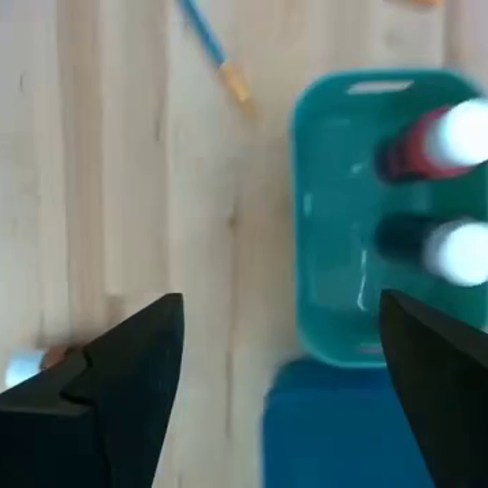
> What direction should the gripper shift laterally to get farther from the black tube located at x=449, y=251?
left
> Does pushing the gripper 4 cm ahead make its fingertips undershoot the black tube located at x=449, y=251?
yes
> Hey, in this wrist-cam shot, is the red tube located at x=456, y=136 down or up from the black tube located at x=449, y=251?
up
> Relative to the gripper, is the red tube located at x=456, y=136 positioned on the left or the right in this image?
right
